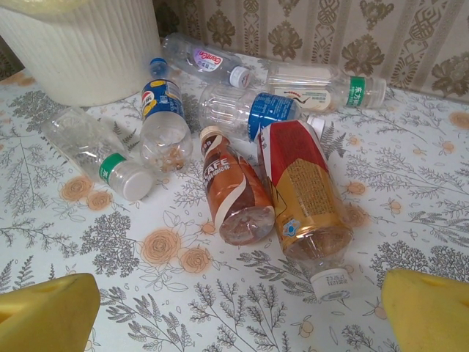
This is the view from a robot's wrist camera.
Horizontal centring requires the bin at (89, 51) to move toward the right.
Which way the bin at (89, 51) moves to reach the brown coffee bottle at (231, 187), left or right in the image: right.
Compared with the red-and-gold bottle at (304, 191), the bin at (89, 51) sits to the left in the photo.
toward the brown coffee bottle at (231, 187), the camera-relative depth direction for the bin at (89, 51): closer
In this shot, the vertical image direction of the bin at (89, 51) with respect to the red-and-gold bottle at (304, 191) is up.
